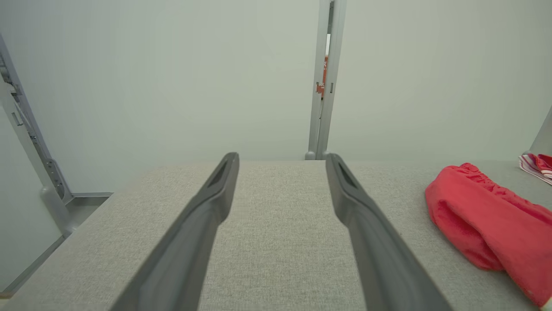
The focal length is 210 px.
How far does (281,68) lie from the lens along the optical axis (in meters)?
0.682

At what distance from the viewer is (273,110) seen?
739 mm

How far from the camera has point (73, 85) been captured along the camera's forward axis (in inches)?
25.54

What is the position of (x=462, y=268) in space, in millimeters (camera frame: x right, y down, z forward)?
(221, 142, 239)

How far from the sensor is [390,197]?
35.5cm

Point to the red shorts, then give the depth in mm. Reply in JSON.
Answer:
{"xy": [487, 228], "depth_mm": 234}

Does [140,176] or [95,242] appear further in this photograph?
[140,176]

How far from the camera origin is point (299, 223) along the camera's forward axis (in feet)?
0.987

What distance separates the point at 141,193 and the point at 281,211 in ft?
0.859

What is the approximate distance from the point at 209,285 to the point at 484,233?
1.035 feet

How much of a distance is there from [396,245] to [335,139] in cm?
77.1

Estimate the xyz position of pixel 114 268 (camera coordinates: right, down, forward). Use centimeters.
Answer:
(-19.2, 14.3, 24.1)

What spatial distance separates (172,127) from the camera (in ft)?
2.417

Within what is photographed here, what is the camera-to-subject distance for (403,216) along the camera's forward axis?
12.39 inches

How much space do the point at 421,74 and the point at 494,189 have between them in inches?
21.53

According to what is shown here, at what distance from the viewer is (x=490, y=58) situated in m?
0.702

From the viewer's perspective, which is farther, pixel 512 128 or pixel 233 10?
pixel 512 128

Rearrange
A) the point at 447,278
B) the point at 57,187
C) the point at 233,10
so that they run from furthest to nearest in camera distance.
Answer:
the point at 57,187
the point at 233,10
the point at 447,278
